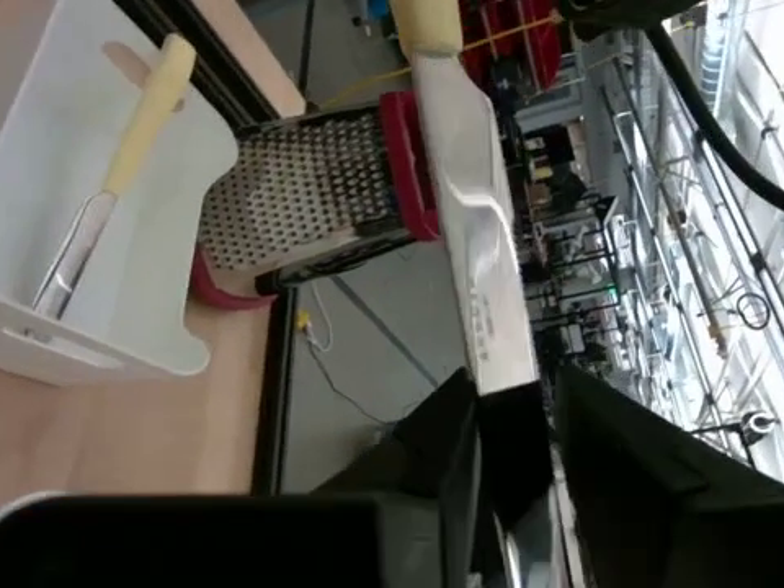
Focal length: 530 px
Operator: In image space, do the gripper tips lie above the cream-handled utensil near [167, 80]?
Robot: no
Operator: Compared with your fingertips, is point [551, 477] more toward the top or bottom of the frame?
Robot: bottom
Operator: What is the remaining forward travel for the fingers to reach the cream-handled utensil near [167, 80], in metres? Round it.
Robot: 0.25 metres
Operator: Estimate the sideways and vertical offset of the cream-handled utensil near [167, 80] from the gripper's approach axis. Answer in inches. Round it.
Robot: 8 inches to the left, then 3 inches up
